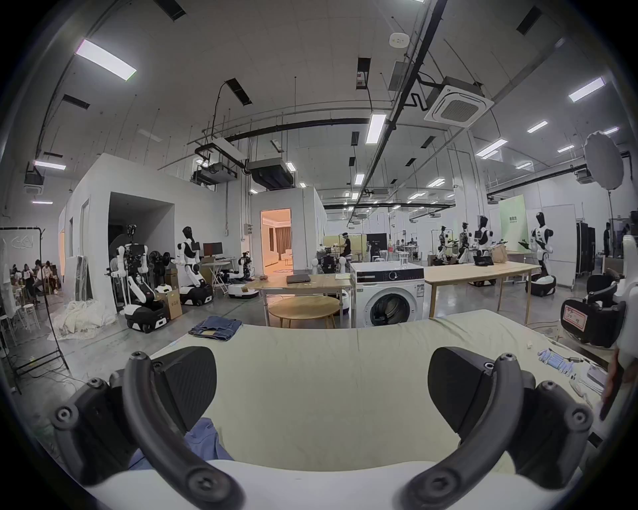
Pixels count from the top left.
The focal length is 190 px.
Pixel (282,239) appears at a camera distance of 680 centimetres.
Out of pixel (176,275) and pixel (479,195), the one further from the camera is pixel (479,195).
The camera is separated from pixel (359,300) by 146 centimetres.
distance from pixel (359,300) to pixel (479,195) is roughly 665 centimetres
For pixel (361,320) versus pixel (236,291), the deeper object is pixel (236,291).
The distance between the camera and pixel (310,261) comes out to 647 centimetres.
